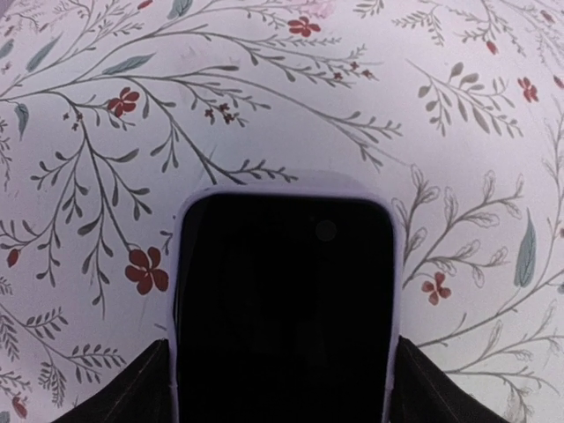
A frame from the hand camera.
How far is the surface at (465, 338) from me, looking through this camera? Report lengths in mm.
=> 96
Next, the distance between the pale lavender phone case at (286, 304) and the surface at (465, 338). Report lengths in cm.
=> 7.4
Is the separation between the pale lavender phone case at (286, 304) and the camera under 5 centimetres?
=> nope
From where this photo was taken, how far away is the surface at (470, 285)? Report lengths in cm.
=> 10.0
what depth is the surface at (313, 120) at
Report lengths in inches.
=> 4.5
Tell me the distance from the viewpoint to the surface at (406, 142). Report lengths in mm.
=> 112
